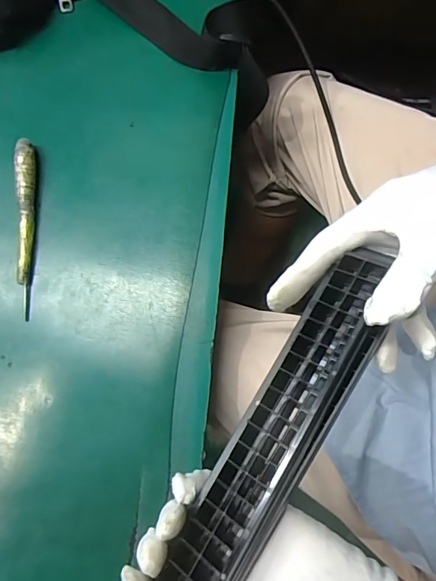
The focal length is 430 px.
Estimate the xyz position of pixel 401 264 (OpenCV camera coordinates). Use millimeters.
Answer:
(99, -14, 230)

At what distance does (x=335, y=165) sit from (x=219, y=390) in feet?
0.869

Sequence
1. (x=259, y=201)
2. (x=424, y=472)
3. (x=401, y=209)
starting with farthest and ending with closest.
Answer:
(x=259, y=201)
(x=424, y=472)
(x=401, y=209)

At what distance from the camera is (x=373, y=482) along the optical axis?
1.117 feet

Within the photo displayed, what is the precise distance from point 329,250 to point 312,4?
81.7cm

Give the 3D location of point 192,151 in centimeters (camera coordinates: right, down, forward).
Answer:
(-2.4, -12.7, 39.1)

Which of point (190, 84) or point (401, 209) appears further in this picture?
point (190, 84)

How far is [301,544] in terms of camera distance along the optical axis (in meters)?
0.230

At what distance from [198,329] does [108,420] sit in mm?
104

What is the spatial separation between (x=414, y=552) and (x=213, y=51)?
1.476 feet

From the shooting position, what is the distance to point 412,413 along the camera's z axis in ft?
1.120

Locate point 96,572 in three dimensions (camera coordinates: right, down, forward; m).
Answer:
(-0.091, 0.210, 0.320)

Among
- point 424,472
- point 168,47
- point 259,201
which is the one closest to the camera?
point 424,472

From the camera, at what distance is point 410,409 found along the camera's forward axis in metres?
0.342

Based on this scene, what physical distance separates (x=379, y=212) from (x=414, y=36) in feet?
2.881

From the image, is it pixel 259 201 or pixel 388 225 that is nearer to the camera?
pixel 388 225

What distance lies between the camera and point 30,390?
1.160 ft

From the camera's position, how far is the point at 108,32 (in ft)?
1.356

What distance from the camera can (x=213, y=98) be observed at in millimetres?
396

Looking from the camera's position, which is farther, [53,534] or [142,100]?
[142,100]

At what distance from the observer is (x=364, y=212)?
25.2 cm

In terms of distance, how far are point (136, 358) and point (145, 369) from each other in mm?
11

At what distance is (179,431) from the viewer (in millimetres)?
344
